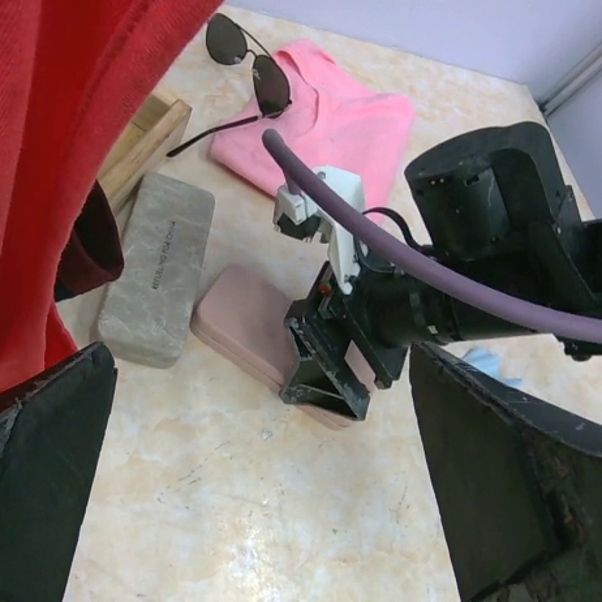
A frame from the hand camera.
Quick one: depth of the grey case located at (158, 266)? Measure in inches. Number only.
Answer: 15.6
Sideways, where's the grey case located at (158, 266) compared to the fingertips? Measure in inches. Number only. Positive means right.
Answer: -3.2
